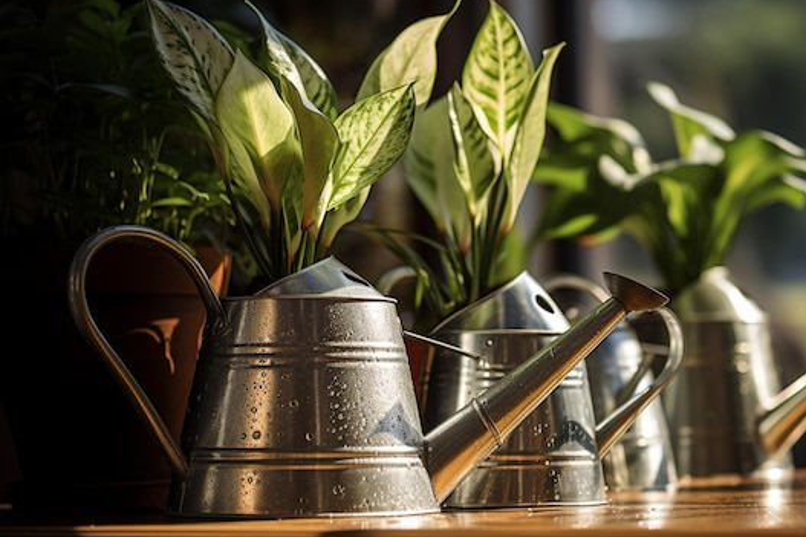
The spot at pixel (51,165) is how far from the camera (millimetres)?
1415
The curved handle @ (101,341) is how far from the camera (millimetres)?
1233
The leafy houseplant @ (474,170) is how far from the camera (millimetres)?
1431
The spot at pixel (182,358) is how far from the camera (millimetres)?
1391
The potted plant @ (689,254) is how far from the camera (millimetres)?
1819
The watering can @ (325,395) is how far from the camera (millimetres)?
1231
